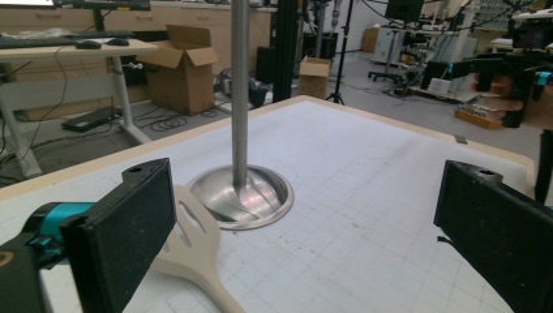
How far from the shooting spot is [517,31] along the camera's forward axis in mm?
405

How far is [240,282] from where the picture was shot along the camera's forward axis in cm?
26.7

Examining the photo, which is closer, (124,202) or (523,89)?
(124,202)

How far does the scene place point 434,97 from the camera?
342.1 centimetres

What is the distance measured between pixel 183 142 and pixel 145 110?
2.085 meters

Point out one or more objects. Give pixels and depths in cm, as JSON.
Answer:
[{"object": "desk", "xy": [58, 48], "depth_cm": 123.3}]

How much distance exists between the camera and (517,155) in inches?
23.49

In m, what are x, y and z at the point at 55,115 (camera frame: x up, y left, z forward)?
(0.297, 1.631, 2.077)

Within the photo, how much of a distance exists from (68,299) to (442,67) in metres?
3.899

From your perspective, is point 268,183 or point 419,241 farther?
point 268,183

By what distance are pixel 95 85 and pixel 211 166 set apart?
1635 millimetres

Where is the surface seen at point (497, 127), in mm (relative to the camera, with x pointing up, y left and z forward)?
(255, -2007, 2527)

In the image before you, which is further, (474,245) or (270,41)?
(270,41)

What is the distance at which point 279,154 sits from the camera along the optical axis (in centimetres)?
51.0

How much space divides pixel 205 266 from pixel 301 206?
152 millimetres

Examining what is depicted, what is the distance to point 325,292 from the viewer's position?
0.860 feet

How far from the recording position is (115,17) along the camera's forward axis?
2.077 meters

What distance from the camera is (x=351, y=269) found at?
28.9 centimetres
